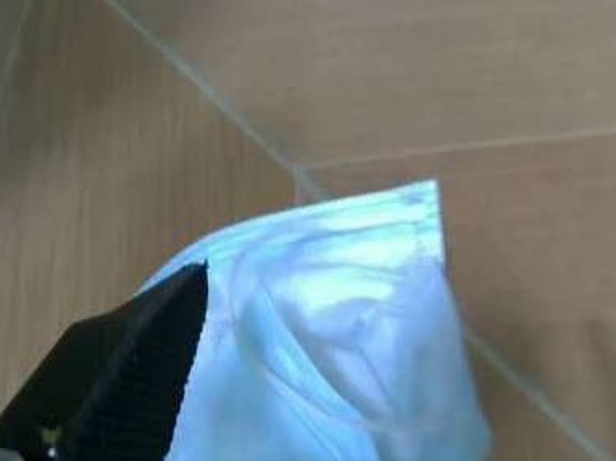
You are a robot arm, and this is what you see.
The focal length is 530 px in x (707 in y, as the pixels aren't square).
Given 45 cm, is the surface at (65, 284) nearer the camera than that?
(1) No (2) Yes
(2)
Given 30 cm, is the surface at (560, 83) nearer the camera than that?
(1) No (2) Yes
(2)
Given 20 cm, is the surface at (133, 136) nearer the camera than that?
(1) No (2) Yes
(1)
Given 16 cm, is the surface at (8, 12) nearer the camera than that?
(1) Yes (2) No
(2)
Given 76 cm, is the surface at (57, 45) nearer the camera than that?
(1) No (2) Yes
(2)
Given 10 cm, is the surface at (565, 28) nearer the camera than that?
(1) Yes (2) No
(2)
